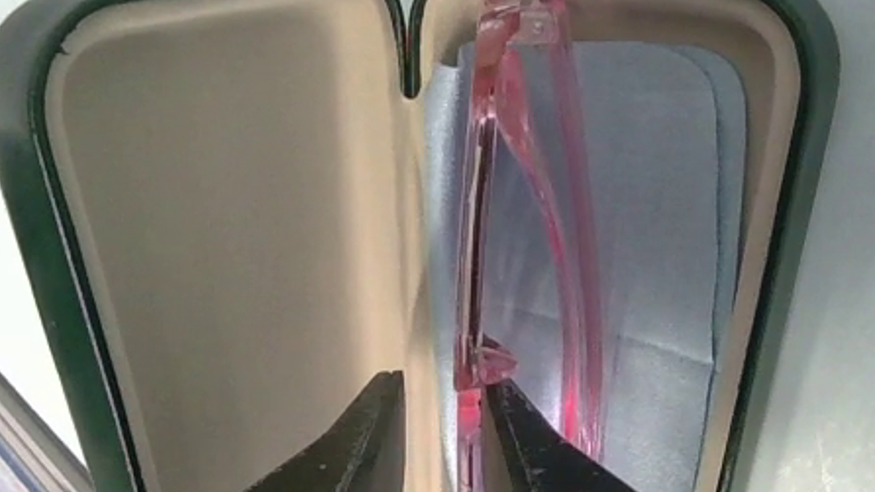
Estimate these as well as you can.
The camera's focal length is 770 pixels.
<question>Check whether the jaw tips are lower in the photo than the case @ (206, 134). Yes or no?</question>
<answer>yes</answer>
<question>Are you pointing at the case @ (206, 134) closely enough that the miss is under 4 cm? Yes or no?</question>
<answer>no</answer>
